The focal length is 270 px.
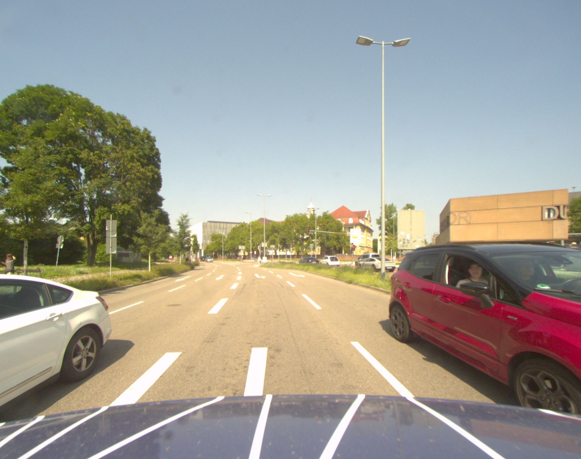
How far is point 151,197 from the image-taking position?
99.7 feet

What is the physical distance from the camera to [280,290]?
511 inches

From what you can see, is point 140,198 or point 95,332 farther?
point 140,198

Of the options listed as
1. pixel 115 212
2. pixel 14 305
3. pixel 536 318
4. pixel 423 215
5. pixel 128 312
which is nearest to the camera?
pixel 536 318

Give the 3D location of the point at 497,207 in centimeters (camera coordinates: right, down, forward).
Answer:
(2075, -196, 2994)

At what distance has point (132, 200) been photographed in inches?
1080

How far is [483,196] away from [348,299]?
1092 inches

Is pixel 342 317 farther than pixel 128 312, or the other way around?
pixel 128 312

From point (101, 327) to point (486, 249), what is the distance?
38264 millimetres

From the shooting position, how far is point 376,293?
11.1 metres

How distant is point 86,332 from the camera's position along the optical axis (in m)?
3.27

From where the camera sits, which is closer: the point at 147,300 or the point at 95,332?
the point at 95,332

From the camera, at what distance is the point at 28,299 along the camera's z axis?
2773 mm

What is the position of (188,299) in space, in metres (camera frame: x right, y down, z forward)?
(-4.26, 2.86, 10.64)

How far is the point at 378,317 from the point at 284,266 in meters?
24.9

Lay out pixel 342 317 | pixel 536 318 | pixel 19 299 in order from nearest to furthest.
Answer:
pixel 536 318
pixel 19 299
pixel 342 317

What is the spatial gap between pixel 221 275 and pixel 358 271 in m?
13.5

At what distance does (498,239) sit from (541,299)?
104ft

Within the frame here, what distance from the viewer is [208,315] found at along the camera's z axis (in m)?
7.52

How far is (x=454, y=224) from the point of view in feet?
102

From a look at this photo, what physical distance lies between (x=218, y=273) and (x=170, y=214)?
12857mm

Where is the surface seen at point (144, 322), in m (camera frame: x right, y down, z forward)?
(-3.92, 2.47, 6.77)

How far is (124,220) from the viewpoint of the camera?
27424 millimetres
